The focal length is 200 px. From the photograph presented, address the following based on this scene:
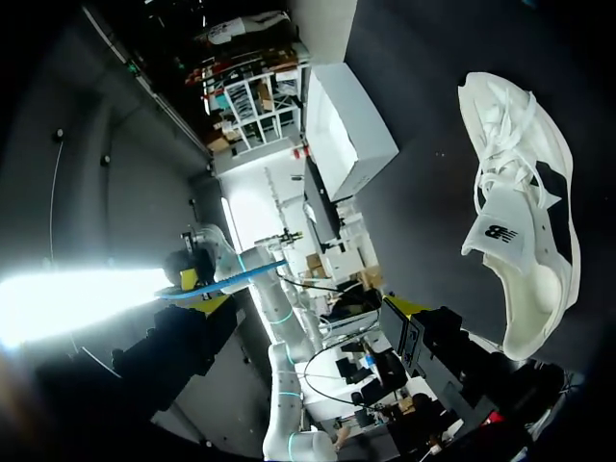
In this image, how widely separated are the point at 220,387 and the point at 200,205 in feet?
13.613

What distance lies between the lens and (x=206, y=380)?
7.477 ft

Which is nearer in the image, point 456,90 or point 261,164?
point 456,90

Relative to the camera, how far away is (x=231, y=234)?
4.562 meters

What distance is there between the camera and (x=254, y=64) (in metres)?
2.382

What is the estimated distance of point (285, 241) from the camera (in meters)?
1.709

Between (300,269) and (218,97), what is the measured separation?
3825mm

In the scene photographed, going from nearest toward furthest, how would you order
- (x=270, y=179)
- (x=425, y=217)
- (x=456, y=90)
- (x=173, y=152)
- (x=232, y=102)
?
(x=456, y=90)
(x=425, y=217)
(x=232, y=102)
(x=173, y=152)
(x=270, y=179)

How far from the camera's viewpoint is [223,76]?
2.361 m

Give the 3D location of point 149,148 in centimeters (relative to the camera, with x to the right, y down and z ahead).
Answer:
(-290.3, -142.6, 264.7)

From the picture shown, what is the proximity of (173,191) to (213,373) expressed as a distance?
3742mm

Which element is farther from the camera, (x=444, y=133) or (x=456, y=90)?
(x=444, y=133)

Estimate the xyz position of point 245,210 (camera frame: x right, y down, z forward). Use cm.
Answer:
(-150.1, -39.9, 464.8)

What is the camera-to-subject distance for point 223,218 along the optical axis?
15.127 ft

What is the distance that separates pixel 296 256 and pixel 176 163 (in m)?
3.505

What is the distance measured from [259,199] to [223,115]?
7.045ft

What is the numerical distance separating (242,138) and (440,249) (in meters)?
5.218

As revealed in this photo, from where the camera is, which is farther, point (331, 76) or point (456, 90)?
point (331, 76)

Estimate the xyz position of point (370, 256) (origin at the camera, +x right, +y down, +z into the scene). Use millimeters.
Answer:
(1039, 503, 3367)

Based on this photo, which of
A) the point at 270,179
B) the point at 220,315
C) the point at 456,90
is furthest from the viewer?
the point at 270,179

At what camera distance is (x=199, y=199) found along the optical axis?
460.9 cm

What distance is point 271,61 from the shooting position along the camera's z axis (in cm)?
235.6

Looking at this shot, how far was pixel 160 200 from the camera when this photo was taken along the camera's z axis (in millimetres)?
3097
